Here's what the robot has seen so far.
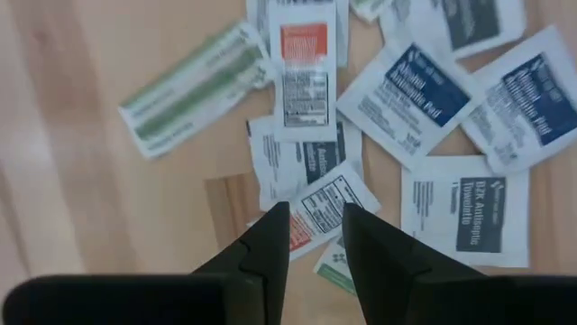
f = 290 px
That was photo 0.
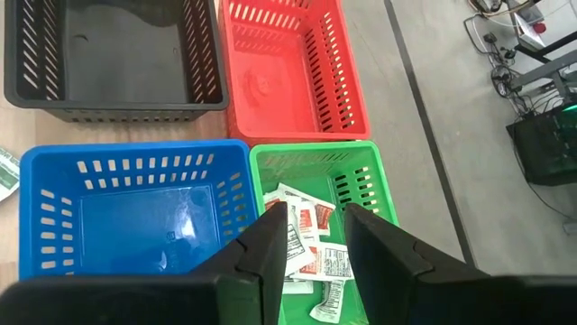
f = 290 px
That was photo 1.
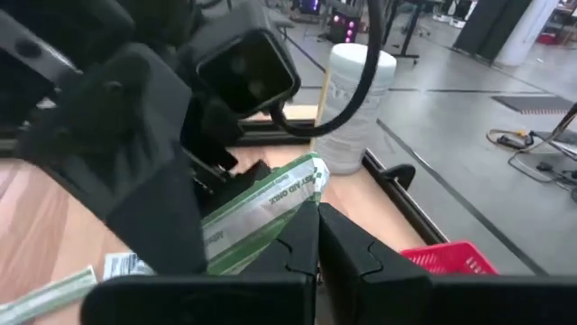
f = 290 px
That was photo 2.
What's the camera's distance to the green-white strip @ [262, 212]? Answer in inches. Approx. 4.1 in
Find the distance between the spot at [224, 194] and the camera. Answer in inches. Approx. 6.3 in
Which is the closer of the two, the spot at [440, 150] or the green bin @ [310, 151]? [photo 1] The green bin @ [310, 151]
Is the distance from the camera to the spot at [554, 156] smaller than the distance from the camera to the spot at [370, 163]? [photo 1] Nope
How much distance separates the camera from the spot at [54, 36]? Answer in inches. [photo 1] Approx. 7.7 in
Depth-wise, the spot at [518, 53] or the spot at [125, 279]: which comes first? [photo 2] The spot at [125, 279]
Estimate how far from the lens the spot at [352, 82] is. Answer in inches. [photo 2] Approx. 17.8 in
